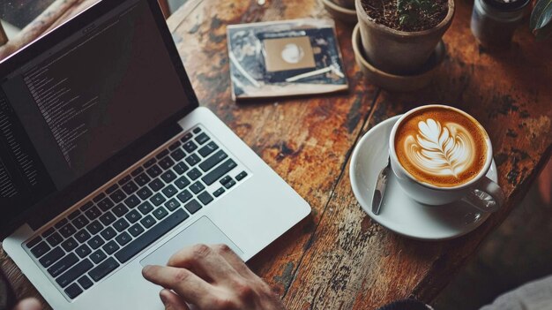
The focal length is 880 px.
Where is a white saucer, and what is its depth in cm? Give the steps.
Position in the image: (399, 200)
Opposite edges: (353, 155), (464, 234)
Apparent size = √((464 - 353)² + (234 - 155)²) = 136 px
Physical size ≈ 14.8 cm
Depth = focal length × physical size / apparent size = 880 × 14.8 / 136 = 95.8 cm
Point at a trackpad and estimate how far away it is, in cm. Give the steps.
Position in the image: (190, 239)
Opposite edges: (140, 260), (222, 232)
Apparent size = √((222 - 140)² + (260 - 232)²) = 87 px
Physical size ≈ 9.3 cm
Depth = focal length × physical size / apparent size = 880 × 9.3 / 87 = 94.1 cm
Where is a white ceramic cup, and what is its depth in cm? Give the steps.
Position in the image: (447, 195)
Opposite edges: (389, 147), (503, 202)
Apparent size = √((503 - 389)² + (202 - 147)²) = 127 px
Physical size ≈ 13.2 cm
Depth = focal length × physical size / apparent size = 880 × 13.2 / 127 = 91.5 cm
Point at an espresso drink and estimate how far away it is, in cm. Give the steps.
Position in the image: (441, 147)
Opposite edges: (395, 136), (486, 156)
Apparent size = √((486 - 395)² + (156 - 136)²) = 93 px
Physical size ≈ 9.9 cm
Depth = focal length × physical size / apparent size = 880 × 9.9 / 93 = 93.7 cm
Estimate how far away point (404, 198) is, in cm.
96.4
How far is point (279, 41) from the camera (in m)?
1.10
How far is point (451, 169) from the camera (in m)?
0.92
